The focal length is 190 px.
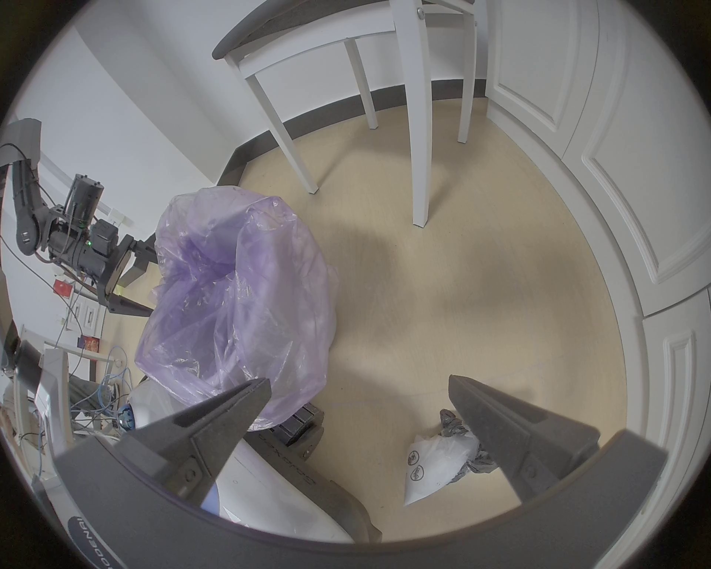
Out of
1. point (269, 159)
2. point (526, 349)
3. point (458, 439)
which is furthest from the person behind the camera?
point (269, 159)

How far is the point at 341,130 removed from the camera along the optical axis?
0.64 metres

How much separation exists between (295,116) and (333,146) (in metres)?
0.27

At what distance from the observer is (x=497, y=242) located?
340 millimetres

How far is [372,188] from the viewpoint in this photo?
481mm

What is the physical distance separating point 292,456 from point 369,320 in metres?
0.25

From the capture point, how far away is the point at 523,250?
31.7 centimetres

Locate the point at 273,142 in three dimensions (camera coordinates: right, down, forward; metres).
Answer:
(-0.378, -0.658, 0.715)

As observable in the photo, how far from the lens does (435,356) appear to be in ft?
1.00

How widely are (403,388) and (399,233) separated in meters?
0.31

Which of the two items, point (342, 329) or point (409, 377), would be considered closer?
point (409, 377)

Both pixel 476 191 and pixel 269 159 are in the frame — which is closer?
pixel 476 191

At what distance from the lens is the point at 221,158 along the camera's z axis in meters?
0.61

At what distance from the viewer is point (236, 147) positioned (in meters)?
0.69

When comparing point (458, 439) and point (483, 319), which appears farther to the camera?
point (483, 319)

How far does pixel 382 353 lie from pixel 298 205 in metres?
0.48

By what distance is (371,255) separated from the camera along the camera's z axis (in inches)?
16.02

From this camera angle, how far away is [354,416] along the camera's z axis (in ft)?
0.98

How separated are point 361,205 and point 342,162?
22.8cm

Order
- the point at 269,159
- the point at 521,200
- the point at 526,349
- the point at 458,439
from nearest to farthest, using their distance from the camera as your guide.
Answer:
1. the point at 458,439
2. the point at 526,349
3. the point at 521,200
4. the point at 269,159

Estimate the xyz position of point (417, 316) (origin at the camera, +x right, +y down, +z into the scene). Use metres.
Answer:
(0.114, 0.058, 0.337)

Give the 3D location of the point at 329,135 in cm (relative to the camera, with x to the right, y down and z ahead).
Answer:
(-10.2, -60.1, 65.0)

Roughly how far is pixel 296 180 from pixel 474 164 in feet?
1.86
